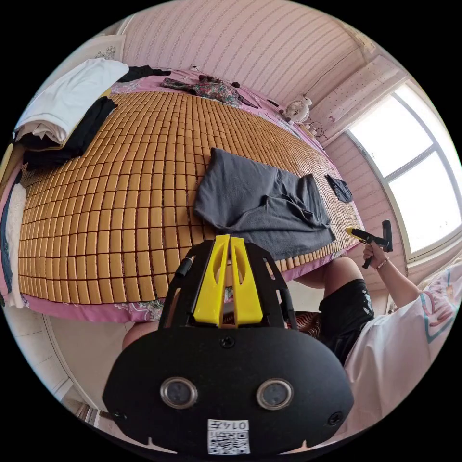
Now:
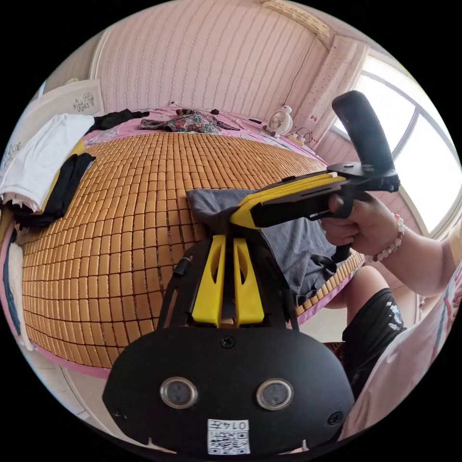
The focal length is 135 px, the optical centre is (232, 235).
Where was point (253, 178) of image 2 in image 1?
[266, 155]
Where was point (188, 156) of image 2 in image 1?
[212, 121]
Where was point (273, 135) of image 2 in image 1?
[287, 121]
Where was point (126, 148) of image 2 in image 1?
[150, 101]
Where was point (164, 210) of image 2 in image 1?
[192, 162]
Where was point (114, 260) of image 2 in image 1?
[142, 195]
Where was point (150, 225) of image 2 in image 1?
[180, 172]
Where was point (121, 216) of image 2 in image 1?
[149, 160]
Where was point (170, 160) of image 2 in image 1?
[195, 120]
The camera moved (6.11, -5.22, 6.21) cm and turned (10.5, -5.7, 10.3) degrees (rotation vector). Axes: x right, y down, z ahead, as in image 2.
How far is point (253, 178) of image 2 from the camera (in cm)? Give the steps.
In image 1: (266, 155)
Lens distortion: too large to triangulate
Depth by eye ≈ 48.9 cm
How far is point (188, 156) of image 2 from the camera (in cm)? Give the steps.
In image 1: (212, 121)
Lens distortion: too large to triangulate
Depth by eye ≈ 45.6 cm
